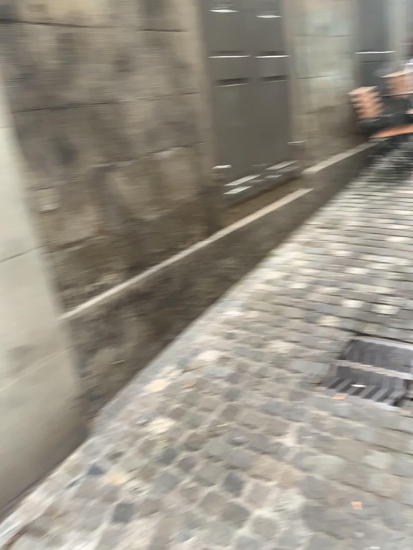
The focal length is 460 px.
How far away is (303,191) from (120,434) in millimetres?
2728

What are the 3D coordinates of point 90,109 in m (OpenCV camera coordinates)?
(-0.53, -0.74, 2.12)

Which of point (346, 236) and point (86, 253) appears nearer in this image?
point (86, 253)

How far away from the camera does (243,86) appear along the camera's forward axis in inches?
124

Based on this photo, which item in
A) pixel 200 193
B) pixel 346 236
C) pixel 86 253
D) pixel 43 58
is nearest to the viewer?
pixel 43 58

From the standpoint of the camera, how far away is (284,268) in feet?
10.8

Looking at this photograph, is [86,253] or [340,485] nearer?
[340,485]

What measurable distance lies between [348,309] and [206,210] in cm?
106

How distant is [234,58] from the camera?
9.92 feet

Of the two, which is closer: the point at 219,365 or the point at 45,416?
the point at 45,416

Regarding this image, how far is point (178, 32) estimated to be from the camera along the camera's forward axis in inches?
100

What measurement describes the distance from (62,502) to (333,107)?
4.12m

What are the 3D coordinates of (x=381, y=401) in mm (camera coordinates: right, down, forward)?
(755, 573, 1971)

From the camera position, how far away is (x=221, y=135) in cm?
298

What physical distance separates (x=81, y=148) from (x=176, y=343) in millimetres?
1215

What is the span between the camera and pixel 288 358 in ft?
7.82

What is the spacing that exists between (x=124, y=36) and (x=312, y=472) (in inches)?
83.5

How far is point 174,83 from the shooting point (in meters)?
2.56

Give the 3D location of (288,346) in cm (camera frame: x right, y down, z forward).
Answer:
(45, 42, 248)

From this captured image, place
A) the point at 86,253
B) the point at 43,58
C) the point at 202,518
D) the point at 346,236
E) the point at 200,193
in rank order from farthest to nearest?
1. the point at 346,236
2. the point at 200,193
3. the point at 86,253
4. the point at 43,58
5. the point at 202,518

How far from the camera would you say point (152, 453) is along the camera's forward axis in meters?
1.96

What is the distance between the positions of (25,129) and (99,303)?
85 cm

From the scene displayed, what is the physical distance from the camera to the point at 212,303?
2973 millimetres
